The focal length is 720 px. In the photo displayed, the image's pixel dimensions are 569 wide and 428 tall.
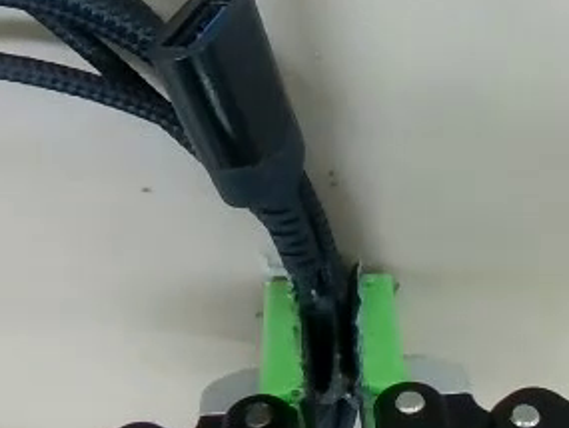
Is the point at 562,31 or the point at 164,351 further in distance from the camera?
the point at 164,351

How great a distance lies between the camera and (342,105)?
13.4 centimetres

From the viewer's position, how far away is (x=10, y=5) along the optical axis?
0.119 metres

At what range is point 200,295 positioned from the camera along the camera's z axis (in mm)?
160

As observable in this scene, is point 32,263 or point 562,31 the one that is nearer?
point 562,31

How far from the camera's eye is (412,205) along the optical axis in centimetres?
14.6

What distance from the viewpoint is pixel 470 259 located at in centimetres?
15.4

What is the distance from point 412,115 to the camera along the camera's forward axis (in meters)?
0.135

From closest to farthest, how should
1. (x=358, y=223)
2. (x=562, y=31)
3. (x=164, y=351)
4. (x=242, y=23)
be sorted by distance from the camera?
(x=242, y=23) < (x=562, y=31) < (x=358, y=223) < (x=164, y=351)

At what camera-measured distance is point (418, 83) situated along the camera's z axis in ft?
0.431

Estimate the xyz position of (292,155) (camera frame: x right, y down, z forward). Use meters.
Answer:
(0.001, -0.009, 0.115)

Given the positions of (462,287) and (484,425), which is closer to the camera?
(484,425)

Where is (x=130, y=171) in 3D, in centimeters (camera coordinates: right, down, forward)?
(-3.1, -0.8, 14.3)

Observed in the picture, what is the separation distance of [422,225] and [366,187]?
0.015 meters

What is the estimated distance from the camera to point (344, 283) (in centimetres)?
14.9

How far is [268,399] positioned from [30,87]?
2.88 inches

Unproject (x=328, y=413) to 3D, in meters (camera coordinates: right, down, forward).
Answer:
(0.010, 0.046, 0.163)

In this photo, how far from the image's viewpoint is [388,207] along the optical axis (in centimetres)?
14.6

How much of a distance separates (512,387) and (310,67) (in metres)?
0.100

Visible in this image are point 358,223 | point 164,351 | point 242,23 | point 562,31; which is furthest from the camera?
point 164,351

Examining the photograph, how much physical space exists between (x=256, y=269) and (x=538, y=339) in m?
0.071

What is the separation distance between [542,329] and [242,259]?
0.073 meters

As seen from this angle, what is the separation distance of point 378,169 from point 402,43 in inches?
1.04
